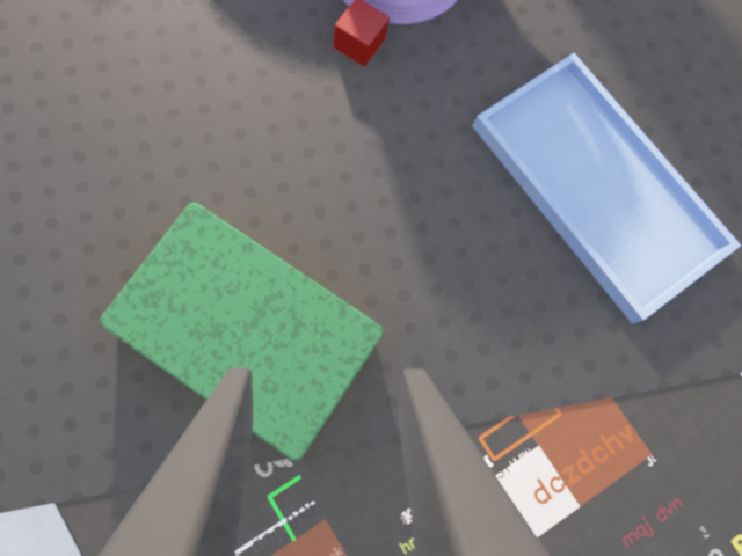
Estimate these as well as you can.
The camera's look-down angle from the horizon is 75 degrees.
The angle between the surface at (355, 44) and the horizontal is 89 degrees.
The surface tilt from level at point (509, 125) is 0 degrees.
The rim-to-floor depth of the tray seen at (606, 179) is 8 mm.
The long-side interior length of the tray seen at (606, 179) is 130 mm.
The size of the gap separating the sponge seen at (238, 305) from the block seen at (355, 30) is 127 mm.
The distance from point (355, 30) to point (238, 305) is 165 mm.
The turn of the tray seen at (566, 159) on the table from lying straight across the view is 54 degrees.
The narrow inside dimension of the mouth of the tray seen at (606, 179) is 63 mm.
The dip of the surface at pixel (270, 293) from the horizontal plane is 0 degrees.
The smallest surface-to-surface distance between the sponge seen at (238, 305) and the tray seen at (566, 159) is 116 mm.
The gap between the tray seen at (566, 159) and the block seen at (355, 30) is 70 mm.
